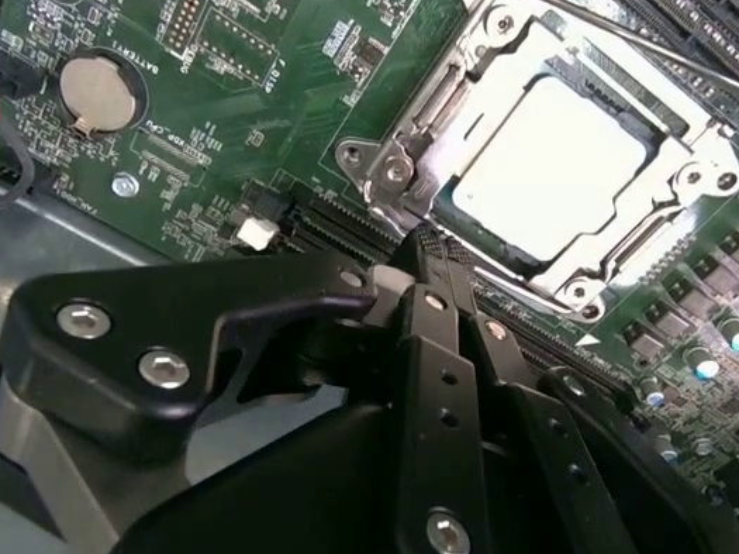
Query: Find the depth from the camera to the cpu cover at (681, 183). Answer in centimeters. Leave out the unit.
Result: 15.3
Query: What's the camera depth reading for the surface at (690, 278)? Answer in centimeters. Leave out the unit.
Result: 17.5
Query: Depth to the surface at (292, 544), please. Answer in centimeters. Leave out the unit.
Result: 6.0
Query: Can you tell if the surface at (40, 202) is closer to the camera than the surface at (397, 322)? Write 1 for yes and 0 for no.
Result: 0
